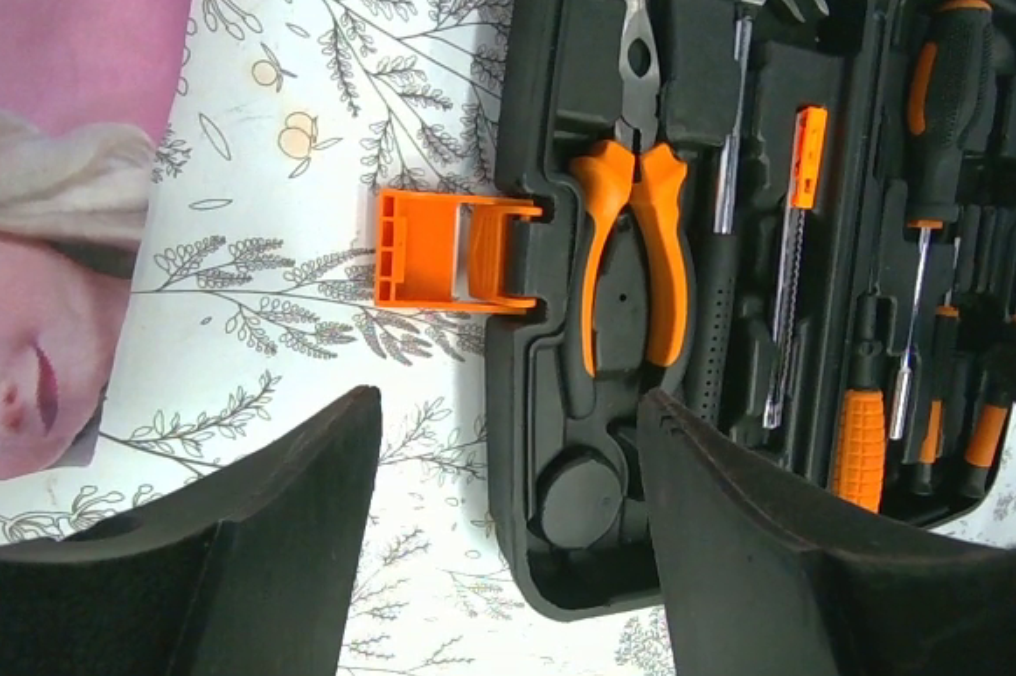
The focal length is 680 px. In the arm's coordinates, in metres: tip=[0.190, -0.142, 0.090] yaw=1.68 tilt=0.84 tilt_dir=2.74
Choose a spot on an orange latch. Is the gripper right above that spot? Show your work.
Orange latch: pixel (417, 233)
Spot straight below the gripper: (387, 339)
Error right in the picture ≈ 0.008 m
Error up in the picture ≈ 0.034 m
Picture right, in the arm's axes = (cos(yaw), sin(yaw)) = (cos(1.68), sin(1.68)) = (-0.109, 0.994)
Picture up, in the arm's axes = (-sin(yaw), cos(yaw)) = (-0.994, -0.109)
Move = error right × picture right + error up × picture up = 0.008 × (-0.109, 0.994) + 0.034 × (-0.994, -0.109) = (-0.035, 0.004) m
New position = tip + move = (0.190, -0.142) + (-0.035, 0.004) = (0.155, -0.138) m
Distance to move = √((-0.035)² + 0.004²) = 0.035 m
Lined up (within 0.02 m)? 0.035 ≥ 0.02, so no
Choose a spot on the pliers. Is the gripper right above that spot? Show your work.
Pliers: pixel (630, 170)
Spot straight below the gripper: (387, 339)
Error right in the picture ≈ 0.074 m
Error up in the picture ≈ 0.055 m
Picture right, in the arm's axes = (cos(yaw), sin(yaw)) = (cos(1.68), sin(1.68)) = (-0.109, 0.994)
Picture up, in the arm's axes = (-sin(yaw), cos(yaw)) = (-0.994, -0.109)
Move = error right × picture right + error up × picture up = 0.074 × (-0.109, 0.994) + 0.055 × (-0.994, -0.109) = (-0.063, 0.068) m
New position = tip + move = (0.190, -0.142) + (-0.063, 0.068) = (0.127, -0.074) m
Distance to move = √((-0.063)² + 0.068²) = 0.093 m
Lined up (within 0.02 m)? 0.093 ≥ 0.02, so no
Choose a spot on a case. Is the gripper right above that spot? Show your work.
Case: pixel (563, 472)
Spot straight below the gripper: (387, 339)
Error right in the picture ≈ 0.057 m
Error up in the picture ≈ -0.050 m
Picture right, in the arm's axes = (cos(yaw), sin(yaw)) = (cos(1.68), sin(1.68)) = (-0.109, 0.994)
Picture up, in the arm's axes = (-sin(yaw), cos(yaw)) = (-0.994, -0.109)
Move = error right × picture right + error up × picture up = 0.057 × (-0.109, 0.994) + (-0.050) × (-0.994, -0.109) = (0.043, 0.062) m
New position = tip + move = (0.190, -0.142) + (0.043, 0.062) = (0.233, -0.080) m
Distance to move = √(0.043² + 0.062²) = 0.075 m
Lined up (within 0.02 m)? 0.075 ≥ 0.02, so no
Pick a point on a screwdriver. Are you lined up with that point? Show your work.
Screwdriver: pixel (952, 91)
Spot straight below the gripper: (387, 339)
Error right in the picture ≈ 0.240 m
Error up in the picture ≈ 0.093 m
Picture right, in the arm's axes = (cos(yaw), sin(yaw)) = (cos(1.68), sin(1.68)) = (-0.109, 0.994)
Picture up, in the arm's axes = (-sin(yaw), cos(yaw)) = (-0.994, -0.109)
Move = error right × picture right + error up × picture up = 0.240 × (-0.109, 0.994) + 0.093 × (-0.994, -0.109) = (-0.119, 0.228) m
New position = tip + move = (0.190, -0.142) + (-0.119, 0.228) = (0.071, 0.086) m
Distance to move = √((-0.119)² + 0.228²) = 0.257 m
Lined up (within 0.02 m)? 0.257 ≥ 0.02, so no
